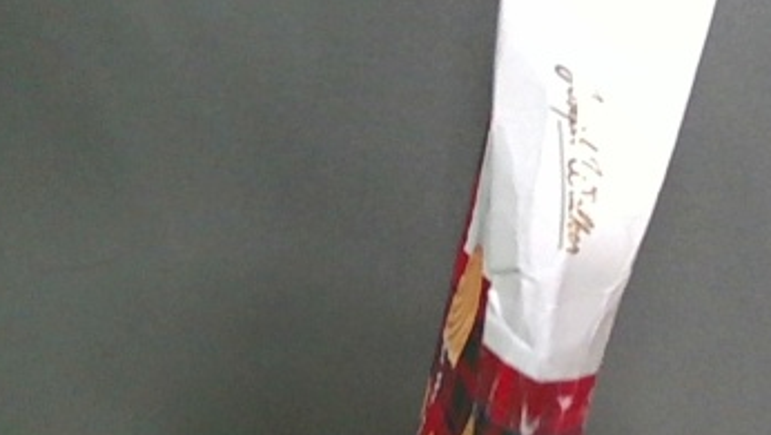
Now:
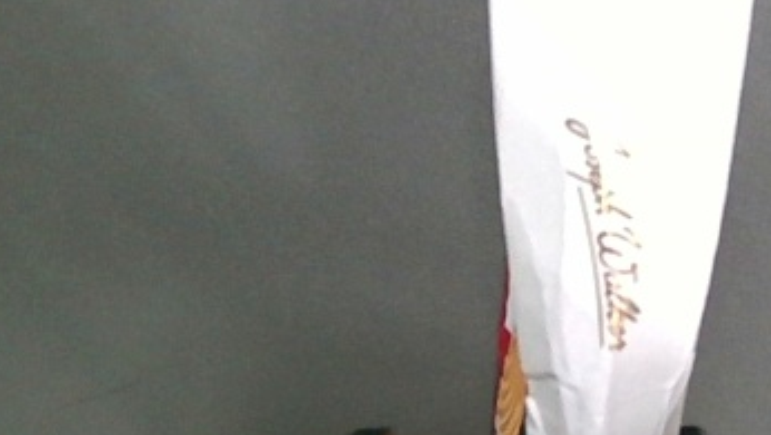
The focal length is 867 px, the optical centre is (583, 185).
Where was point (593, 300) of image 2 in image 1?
[558, 211]
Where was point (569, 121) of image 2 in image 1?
[558, 67]
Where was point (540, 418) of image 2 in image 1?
[499, 305]
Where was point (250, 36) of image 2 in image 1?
out of view
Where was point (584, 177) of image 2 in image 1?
[564, 113]
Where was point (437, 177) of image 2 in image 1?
[421, 110]
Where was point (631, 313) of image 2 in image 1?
[587, 226]
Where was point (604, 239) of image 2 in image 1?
[574, 165]
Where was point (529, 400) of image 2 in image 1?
[490, 293]
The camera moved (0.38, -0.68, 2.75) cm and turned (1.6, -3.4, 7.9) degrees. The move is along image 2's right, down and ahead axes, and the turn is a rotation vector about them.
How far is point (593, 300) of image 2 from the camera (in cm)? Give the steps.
Same point in image 1: (558, 211)
Lens distortion: small
Corrected for the turn = (558, 211) rotated by (-1.6, 3.4, -7.9) degrees = (615, 235)
Parallax in y = 235 - 300 = -65 px
Pixels from centre = 235 - 185 = 50 px
Depth = (focal length * move down - pixels from centre * move ahead) / parallax = (867 * (-0.68) - 50 * 2.75) / (-65) = (-589.56 - 137.5) / (-65) = -727.06 / (-65) = 11.2 cm
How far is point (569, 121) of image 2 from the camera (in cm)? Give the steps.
Same point in image 1: (558, 67)
Lens distortion: small
Corrected for the turn = (558, 67) rotated by (-1.6, 3.4, -7.9) degrees = (595, 93)
Parallax in y = 93 - 121 = -28 px
Pixels from centre = 93 - 185 = -92 px
Depth = (focal length * move down - pixels from centre * move ahead) / parallax = (867 * (-0.68) - (-92) * 2.75) / (-28) = (-589.56 - (-253)) / (-28) = -336.56 / (-28) = 12.0 cm
